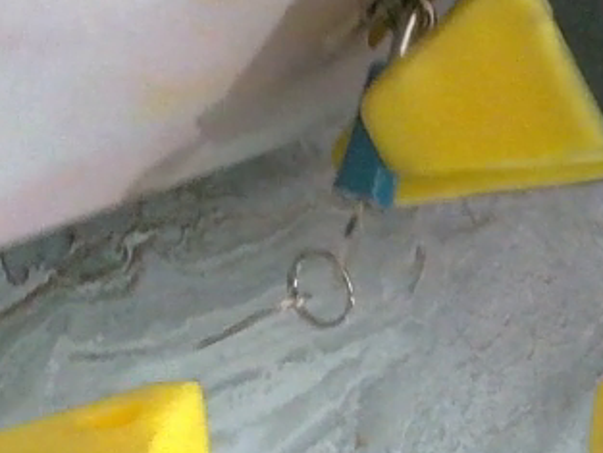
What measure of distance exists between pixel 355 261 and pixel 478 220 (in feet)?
0.284

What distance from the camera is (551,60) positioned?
0.373 ft

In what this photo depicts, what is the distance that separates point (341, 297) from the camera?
0.262 meters

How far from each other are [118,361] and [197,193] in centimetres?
6.1

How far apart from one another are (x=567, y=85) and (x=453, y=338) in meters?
0.186

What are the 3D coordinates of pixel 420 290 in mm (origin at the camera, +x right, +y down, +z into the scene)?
(46, 24, 289)

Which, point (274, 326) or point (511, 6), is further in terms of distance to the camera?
point (274, 326)

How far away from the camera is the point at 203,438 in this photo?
0.100 metres

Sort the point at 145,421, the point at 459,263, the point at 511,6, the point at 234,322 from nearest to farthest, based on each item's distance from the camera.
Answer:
the point at 145,421 < the point at 511,6 < the point at 234,322 < the point at 459,263

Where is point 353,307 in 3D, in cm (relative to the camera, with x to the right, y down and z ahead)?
(1.8, 2.7, 26.3)

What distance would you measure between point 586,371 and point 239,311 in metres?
0.182

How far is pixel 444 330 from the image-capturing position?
0.940 feet

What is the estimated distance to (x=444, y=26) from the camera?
4.65 inches

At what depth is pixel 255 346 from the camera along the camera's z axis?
23.0cm

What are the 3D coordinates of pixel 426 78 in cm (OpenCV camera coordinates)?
(2.0, -2.4, 12.1)

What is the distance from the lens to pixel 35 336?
19.2 cm

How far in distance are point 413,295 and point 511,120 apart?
0.564 feet

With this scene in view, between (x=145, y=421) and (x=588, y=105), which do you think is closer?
(x=145, y=421)

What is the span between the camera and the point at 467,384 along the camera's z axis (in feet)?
0.921

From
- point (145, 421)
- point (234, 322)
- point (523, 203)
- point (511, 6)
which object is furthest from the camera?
point (523, 203)

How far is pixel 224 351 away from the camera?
0.223m

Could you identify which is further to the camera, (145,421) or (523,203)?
(523,203)

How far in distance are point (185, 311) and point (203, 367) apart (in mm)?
16
